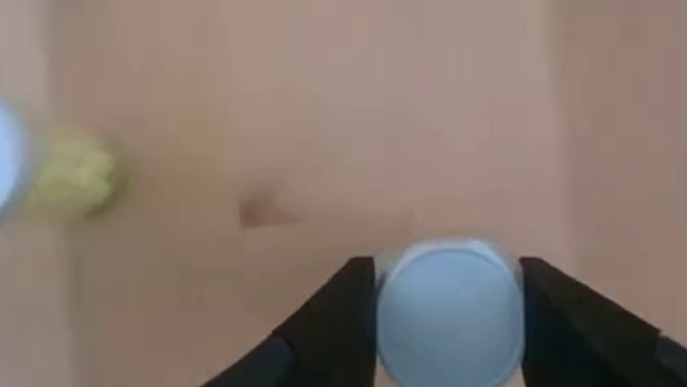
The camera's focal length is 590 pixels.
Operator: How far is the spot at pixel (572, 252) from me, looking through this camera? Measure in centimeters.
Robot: ~16.1 cm.
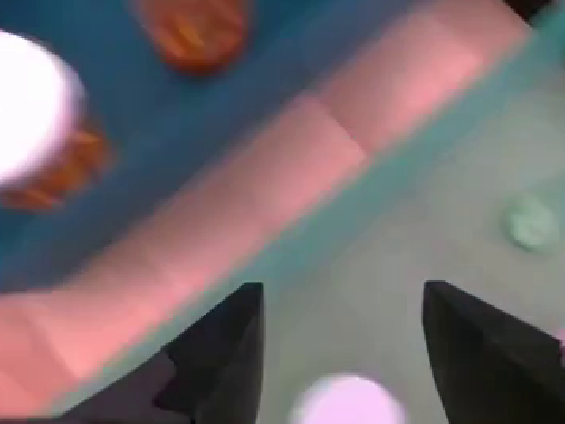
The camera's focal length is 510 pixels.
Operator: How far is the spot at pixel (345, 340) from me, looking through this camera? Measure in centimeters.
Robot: ~18.3 cm.
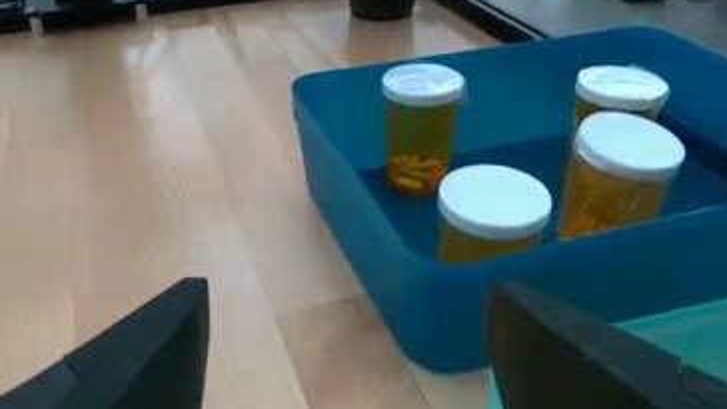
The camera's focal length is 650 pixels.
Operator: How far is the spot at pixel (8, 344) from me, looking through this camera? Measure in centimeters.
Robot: ~27.4 cm.
